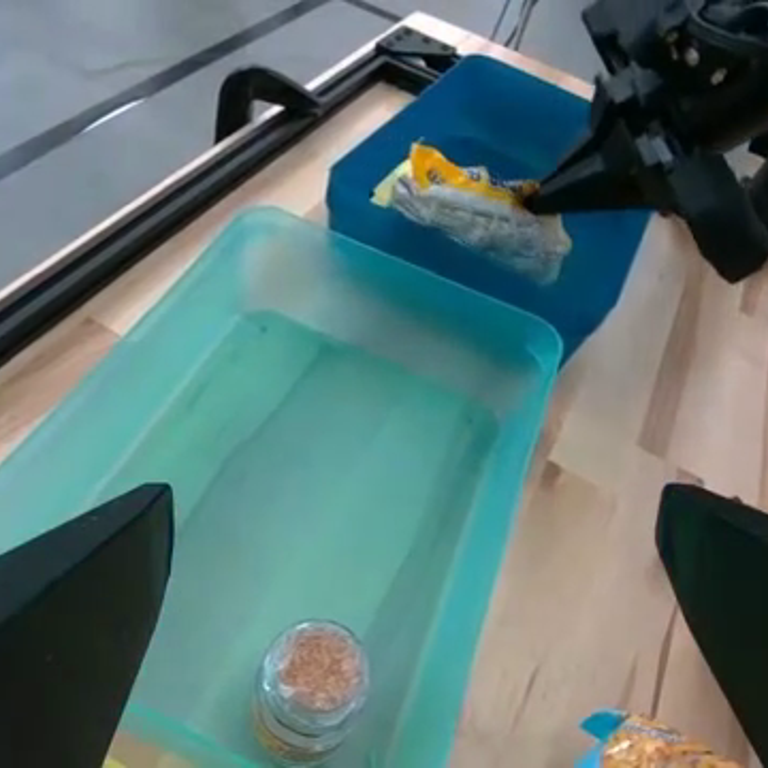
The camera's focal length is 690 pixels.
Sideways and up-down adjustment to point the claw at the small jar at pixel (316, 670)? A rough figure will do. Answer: Left: 2 centimetres, down: 11 centimetres
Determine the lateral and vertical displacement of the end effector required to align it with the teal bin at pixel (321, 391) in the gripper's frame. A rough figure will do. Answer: Left: 3 centimetres, down: 8 centimetres
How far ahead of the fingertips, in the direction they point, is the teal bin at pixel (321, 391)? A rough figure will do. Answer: ~27 centimetres
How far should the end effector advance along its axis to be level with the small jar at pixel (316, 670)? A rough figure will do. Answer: ~9 centimetres
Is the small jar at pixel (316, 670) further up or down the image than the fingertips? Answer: Down
